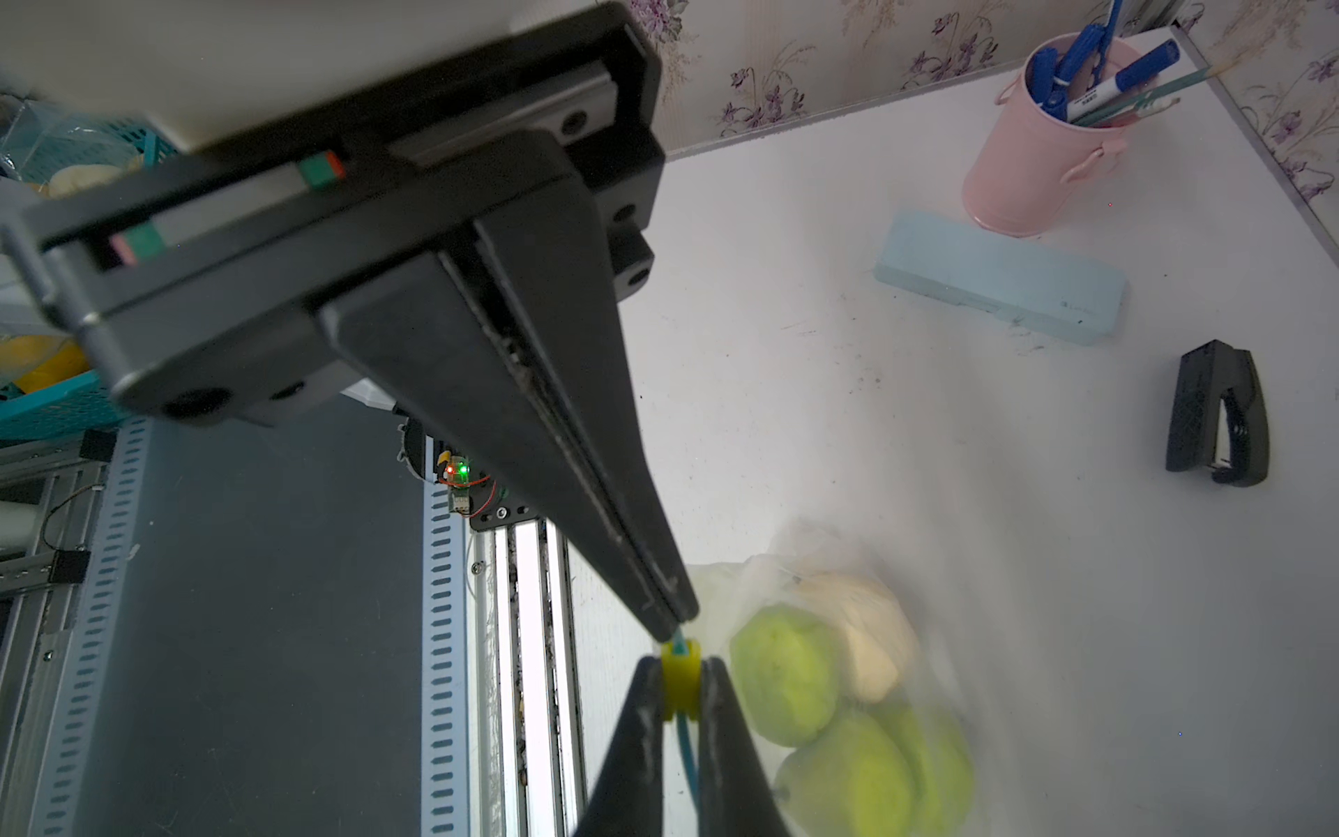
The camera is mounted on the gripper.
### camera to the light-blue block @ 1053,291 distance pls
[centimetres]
41.2 centimetres.

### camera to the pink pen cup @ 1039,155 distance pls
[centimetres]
38.5 centimetres.

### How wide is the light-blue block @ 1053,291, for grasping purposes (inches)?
2.7 inches.

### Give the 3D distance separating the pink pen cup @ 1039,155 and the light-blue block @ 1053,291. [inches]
4.2 inches.

